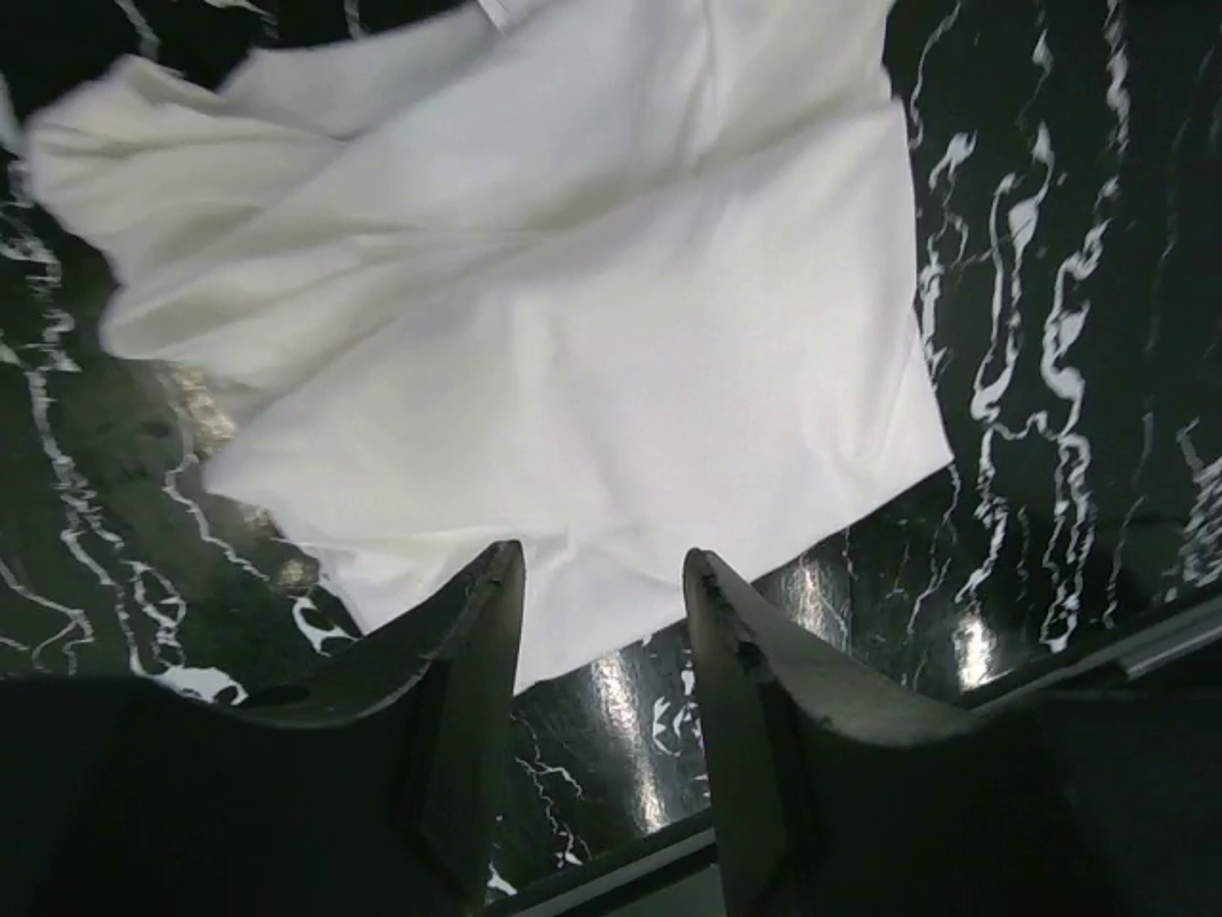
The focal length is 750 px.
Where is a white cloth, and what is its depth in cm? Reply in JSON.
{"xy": [558, 285], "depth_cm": 21.1}
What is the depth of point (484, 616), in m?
0.10
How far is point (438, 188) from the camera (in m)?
0.20
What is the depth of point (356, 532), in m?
0.23
